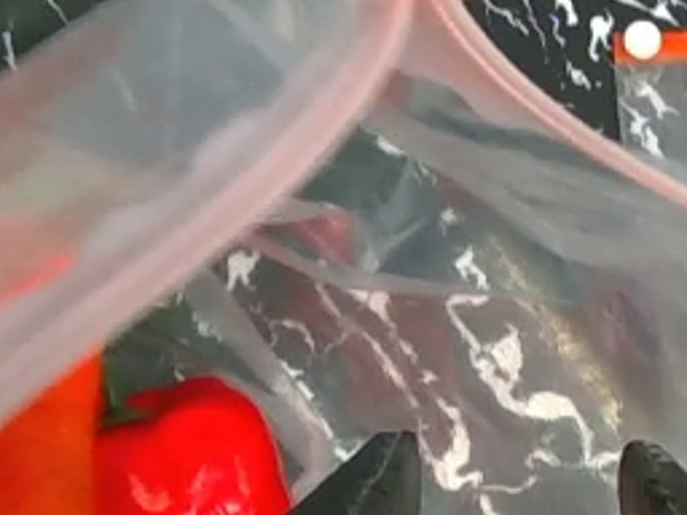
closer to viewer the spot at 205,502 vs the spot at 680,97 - The spot at 205,502.
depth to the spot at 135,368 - 38 centimetres.
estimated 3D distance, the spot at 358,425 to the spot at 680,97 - 21 centimetres.
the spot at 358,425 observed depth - 40 centimetres.
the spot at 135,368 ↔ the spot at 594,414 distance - 18 centimetres.
